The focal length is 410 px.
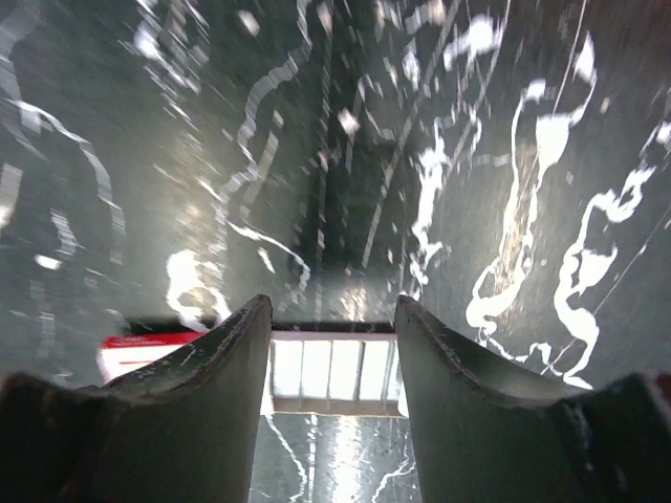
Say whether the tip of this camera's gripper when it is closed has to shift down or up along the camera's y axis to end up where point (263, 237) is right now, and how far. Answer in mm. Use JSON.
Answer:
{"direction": "up", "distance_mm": 27}

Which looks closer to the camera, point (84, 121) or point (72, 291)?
point (84, 121)

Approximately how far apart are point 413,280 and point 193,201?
97mm

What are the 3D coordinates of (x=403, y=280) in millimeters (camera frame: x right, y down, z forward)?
(28, 11, 179)

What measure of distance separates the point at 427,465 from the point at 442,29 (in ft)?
0.47

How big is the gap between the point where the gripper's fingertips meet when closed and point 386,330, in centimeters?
4.6

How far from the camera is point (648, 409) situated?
0.04m

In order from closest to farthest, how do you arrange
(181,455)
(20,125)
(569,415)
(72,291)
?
(569,415), (181,455), (20,125), (72,291)

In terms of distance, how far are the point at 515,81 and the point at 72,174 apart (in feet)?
0.57

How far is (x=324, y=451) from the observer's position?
0.683 feet

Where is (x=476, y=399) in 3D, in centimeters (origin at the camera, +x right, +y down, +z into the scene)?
(2.2, 2.3, 6.6)

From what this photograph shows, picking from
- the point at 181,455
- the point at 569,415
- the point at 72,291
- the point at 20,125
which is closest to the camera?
the point at 569,415

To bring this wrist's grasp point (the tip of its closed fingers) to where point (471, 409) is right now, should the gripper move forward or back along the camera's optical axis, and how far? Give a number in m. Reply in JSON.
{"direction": "back", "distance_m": 0.080}

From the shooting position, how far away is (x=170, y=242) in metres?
0.17

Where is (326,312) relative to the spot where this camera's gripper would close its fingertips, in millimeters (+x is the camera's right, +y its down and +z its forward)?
(-4, 6, 33)

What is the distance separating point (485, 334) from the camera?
0.620 feet

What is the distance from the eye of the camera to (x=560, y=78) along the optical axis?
0.505ft

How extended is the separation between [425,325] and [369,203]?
0.228 feet

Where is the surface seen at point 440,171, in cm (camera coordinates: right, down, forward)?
(4.0, -3.4, 16.4)

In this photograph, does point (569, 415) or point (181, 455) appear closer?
point (569, 415)

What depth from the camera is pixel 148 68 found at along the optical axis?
14.8 centimetres

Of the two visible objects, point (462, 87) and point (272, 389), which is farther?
point (272, 389)

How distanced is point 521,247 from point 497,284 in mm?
19

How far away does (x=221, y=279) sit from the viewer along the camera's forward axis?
17.5cm

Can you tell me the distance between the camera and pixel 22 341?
0.596 feet

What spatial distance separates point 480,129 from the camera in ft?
0.52

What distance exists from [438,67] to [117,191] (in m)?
0.13
